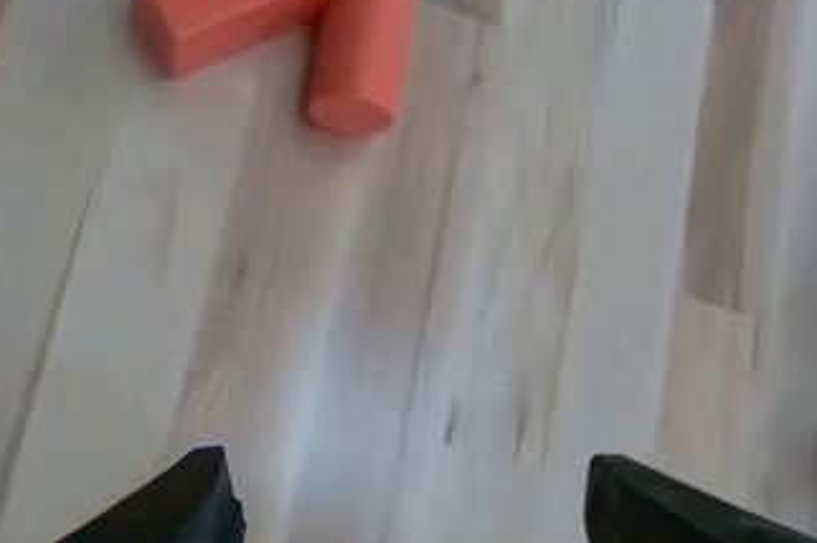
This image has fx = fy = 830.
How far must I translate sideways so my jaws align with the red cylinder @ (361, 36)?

That's 5 millimeters left.

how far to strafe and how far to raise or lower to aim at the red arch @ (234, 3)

It needs 45 millimeters left and 67 millimeters up.

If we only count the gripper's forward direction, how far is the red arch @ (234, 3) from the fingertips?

Estimated 188 millimeters.

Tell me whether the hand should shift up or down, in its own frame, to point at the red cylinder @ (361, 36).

Go up.

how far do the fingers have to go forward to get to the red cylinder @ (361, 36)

Around 195 millimeters forward.

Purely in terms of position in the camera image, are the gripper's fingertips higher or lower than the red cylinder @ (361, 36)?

The gripper's fingertips are lower in the camera image.

